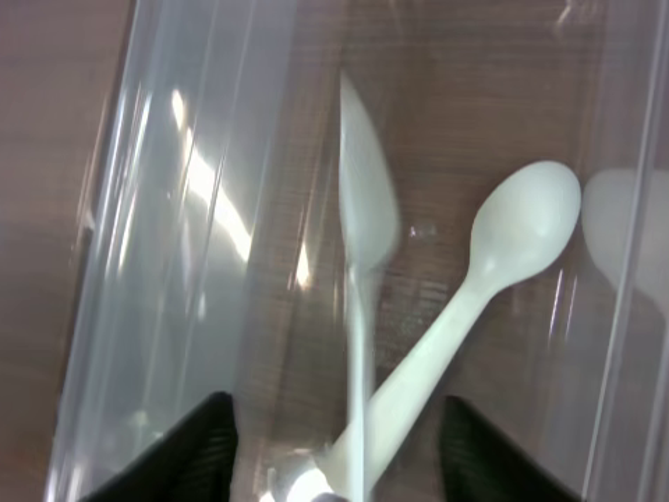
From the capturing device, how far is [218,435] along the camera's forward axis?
0.08 meters

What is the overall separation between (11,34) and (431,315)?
1.067ft

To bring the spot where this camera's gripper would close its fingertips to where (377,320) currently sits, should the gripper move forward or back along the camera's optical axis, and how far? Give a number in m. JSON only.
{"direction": "forward", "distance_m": 0.104}

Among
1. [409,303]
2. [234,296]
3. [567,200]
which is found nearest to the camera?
[567,200]

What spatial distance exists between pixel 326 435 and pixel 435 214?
0.358ft

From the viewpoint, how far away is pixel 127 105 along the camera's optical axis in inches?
10.19

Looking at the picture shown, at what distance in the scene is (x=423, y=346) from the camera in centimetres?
18.5

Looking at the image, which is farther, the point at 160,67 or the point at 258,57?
the point at 160,67

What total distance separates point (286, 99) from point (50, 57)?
17.2 centimetres

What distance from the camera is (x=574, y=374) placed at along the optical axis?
0.565ft

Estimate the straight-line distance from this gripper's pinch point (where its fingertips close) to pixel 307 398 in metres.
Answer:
0.12

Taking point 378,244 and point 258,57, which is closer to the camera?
point 378,244

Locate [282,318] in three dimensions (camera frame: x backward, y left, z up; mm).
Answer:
(-214, 25, -32)

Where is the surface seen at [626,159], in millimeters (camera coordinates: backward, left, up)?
(-173, -114, 35)

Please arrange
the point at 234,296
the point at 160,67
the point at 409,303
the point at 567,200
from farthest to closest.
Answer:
the point at 160,67 → the point at 234,296 → the point at 409,303 → the point at 567,200

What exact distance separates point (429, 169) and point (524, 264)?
0.06 metres

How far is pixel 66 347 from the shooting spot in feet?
0.84

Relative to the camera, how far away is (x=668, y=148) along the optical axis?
0.556ft

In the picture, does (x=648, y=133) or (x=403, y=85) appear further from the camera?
(x=403, y=85)

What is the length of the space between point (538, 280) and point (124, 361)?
0.684 ft

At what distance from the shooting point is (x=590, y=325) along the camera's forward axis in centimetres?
17.2

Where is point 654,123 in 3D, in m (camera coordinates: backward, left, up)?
(-0.172, -0.123, 0.049)

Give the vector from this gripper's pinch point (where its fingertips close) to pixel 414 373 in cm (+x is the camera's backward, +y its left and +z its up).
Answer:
(-8.7, -3.2, -1.4)

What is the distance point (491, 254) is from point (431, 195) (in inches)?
1.62

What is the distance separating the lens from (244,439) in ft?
0.70

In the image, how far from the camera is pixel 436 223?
0.20m

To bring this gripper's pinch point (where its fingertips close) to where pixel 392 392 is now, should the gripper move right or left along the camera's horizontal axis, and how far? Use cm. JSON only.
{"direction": "right", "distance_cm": 2.3}
